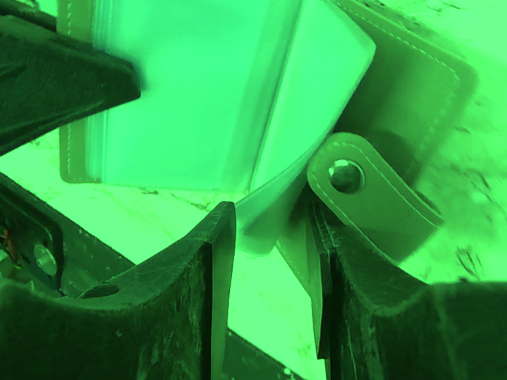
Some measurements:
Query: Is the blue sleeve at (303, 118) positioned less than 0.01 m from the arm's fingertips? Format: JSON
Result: {"answer": false}
